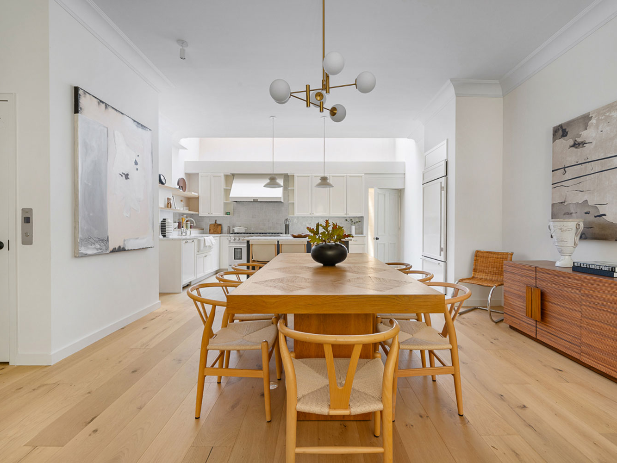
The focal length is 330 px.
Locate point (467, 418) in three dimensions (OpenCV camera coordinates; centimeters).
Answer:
(88, 104, 182)

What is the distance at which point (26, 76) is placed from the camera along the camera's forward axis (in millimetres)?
2572

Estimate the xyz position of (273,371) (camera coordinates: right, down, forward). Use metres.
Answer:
(-0.26, 1.04, 2.49)

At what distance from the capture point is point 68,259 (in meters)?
2.75

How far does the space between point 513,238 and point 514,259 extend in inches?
10.3

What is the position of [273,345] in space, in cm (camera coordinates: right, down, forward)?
(-22, 72, 211)

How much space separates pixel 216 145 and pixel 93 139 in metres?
5.58

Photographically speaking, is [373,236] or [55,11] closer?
[55,11]

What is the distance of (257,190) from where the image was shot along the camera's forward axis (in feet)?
25.9

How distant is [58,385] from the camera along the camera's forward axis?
226 cm

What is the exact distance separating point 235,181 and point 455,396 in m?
7.00

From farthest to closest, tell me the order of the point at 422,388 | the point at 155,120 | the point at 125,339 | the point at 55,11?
the point at 155,120, the point at 125,339, the point at 55,11, the point at 422,388

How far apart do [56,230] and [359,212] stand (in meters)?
6.29

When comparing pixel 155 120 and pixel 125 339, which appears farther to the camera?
pixel 155 120

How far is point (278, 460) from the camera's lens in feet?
4.90

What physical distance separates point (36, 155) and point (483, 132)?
4780 millimetres

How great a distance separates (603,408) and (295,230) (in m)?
6.89

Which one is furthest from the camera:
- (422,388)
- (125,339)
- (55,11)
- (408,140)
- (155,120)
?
(408,140)

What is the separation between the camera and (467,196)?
434cm

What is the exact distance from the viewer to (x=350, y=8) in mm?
2925

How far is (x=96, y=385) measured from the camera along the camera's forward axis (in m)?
2.25

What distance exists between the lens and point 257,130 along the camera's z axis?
6653mm
